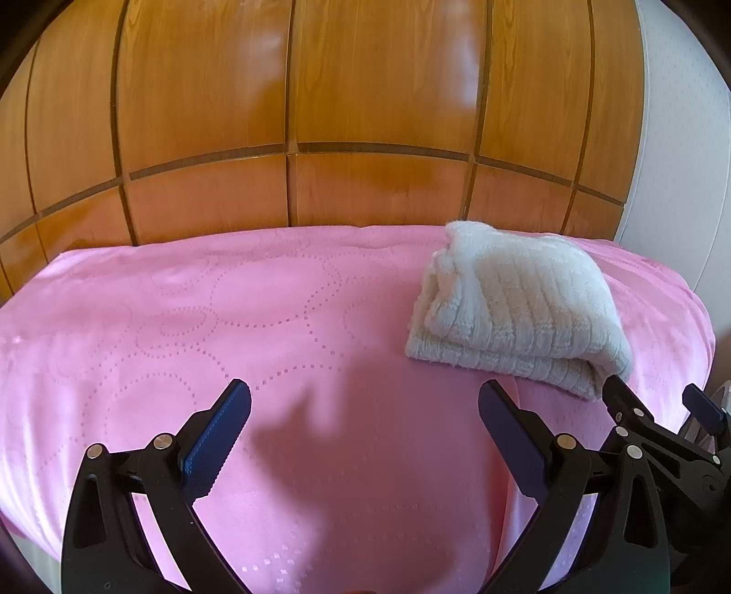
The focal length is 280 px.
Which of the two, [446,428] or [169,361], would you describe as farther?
[169,361]

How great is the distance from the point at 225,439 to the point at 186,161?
55.9 cm

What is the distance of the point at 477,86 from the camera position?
1.355ft

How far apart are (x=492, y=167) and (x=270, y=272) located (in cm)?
52.0

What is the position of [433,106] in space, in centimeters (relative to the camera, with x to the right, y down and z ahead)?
(13.3, -38.3, 44.0)

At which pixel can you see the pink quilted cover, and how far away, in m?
[228, 310], 0.289 m

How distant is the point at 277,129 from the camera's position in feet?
1.402

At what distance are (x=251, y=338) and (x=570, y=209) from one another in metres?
0.856

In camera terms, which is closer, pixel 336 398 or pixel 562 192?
pixel 336 398

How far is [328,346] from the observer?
245 mm

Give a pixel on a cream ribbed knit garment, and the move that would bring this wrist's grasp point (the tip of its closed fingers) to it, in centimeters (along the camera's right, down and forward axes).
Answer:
[516,310], offset (11.8, -2.8, 6.5)

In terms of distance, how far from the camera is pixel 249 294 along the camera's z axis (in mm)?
316

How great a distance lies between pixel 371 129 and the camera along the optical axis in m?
0.459

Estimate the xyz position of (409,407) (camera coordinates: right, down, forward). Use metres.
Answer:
(0.033, 0.078, 0.196)

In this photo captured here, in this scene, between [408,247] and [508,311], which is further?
[408,247]

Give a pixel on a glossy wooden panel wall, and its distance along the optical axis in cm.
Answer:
[365,114], 43.8 cm

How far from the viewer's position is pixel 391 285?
0.338 m

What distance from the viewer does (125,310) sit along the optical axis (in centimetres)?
28.5

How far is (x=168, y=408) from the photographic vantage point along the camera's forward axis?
183 millimetres

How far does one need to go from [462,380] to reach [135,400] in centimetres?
29.4
